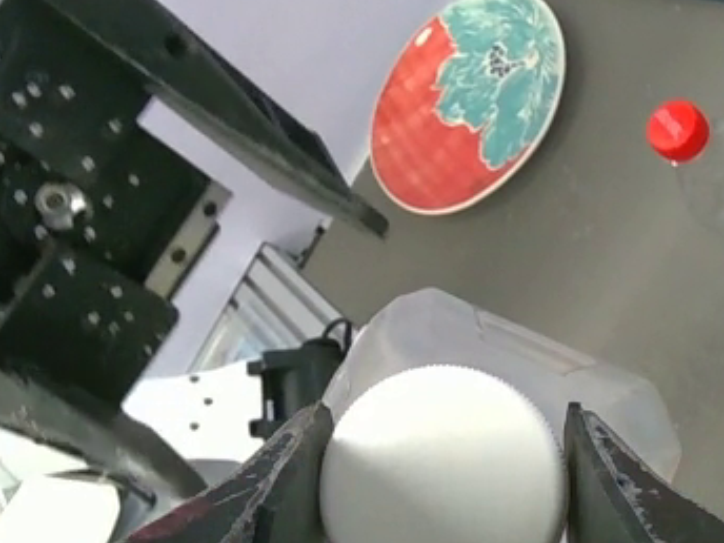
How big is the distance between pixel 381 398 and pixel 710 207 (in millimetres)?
386

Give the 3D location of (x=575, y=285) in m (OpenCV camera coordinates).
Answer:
(0.164, 0.010, 0.620)

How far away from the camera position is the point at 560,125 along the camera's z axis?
67.8 centimetres

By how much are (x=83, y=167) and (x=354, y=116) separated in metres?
0.644

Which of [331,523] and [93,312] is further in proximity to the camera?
[93,312]

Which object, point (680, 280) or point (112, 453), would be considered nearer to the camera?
point (112, 453)

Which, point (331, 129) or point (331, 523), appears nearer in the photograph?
point (331, 523)

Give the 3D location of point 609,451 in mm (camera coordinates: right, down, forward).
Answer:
(35, 26, 114)

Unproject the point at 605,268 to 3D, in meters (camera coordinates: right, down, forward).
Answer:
(0.183, -0.003, 0.604)

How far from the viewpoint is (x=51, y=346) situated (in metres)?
0.278

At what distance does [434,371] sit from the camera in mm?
129

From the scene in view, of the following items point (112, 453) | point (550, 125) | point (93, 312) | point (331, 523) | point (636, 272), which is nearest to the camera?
point (331, 523)

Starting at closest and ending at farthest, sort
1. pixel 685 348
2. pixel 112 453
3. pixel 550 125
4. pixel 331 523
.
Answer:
pixel 331 523 < pixel 112 453 < pixel 685 348 < pixel 550 125

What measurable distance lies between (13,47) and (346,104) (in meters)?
0.645

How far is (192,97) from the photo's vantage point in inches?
9.89

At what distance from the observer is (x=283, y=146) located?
0.811ft

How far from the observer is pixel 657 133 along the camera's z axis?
1.387 ft

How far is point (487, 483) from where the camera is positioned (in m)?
0.121

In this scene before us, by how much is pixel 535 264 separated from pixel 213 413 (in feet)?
0.889

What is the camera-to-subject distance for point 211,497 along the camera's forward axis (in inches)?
3.98

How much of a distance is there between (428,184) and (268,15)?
227 mm

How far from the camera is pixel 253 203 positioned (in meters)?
0.891

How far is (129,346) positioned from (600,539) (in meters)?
0.216
